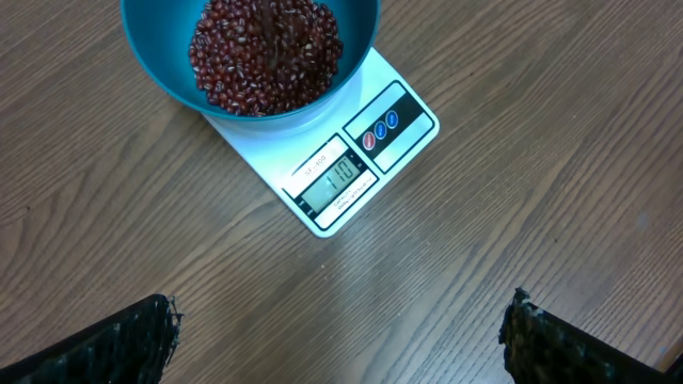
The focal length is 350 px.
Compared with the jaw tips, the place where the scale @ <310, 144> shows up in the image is higher.
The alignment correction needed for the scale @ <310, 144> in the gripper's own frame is 2.8cm left and 2.1cm down.
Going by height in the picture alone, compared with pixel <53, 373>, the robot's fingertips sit higher.
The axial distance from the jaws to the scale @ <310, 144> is 21.4cm.
